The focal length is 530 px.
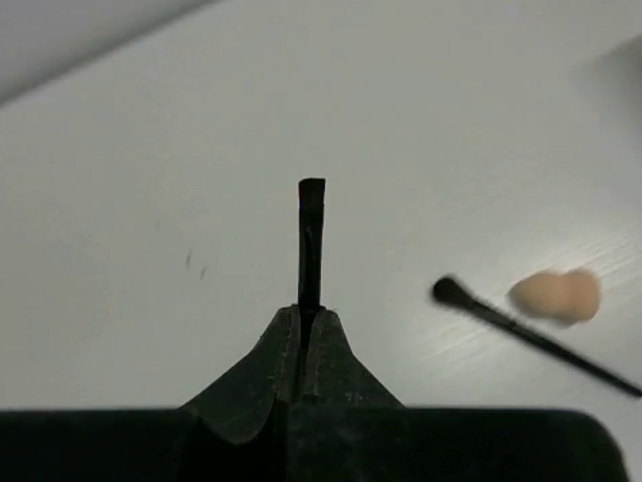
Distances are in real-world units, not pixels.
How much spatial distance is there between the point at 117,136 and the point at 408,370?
0.325 metres

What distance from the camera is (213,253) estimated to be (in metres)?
0.446

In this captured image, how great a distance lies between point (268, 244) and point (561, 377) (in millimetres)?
253

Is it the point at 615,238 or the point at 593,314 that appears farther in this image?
the point at 615,238

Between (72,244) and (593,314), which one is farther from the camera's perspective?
(72,244)

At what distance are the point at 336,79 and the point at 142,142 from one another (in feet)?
0.594

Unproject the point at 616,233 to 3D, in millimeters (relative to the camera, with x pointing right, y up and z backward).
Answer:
(238, 6, -418)

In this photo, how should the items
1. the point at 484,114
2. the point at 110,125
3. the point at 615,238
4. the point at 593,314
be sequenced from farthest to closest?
the point at 110,125, the point at 484,114, the point at 615,238, the point at 593,314

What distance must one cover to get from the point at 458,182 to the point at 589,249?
11.8 cm

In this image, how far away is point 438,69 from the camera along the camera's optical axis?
0.466 meters

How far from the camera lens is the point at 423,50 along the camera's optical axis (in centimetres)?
47.2

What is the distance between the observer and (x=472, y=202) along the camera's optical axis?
43.5 cm

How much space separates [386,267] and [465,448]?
40.0 cm

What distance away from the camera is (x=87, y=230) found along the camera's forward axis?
1.515ft

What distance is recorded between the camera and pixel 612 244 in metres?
0.416

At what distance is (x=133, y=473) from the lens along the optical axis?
31mm

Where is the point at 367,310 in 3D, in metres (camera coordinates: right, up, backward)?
(0.037, -0.056, -0.422)

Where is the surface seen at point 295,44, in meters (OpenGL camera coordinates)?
(-0.022, 0.178, -0.485)

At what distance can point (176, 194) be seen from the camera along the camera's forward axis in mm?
462

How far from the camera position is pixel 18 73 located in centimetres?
47.9

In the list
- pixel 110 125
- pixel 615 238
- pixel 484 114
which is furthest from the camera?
pixel 110 125

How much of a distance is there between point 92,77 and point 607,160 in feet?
1.513

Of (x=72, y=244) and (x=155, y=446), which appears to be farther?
(x=72, y=244)
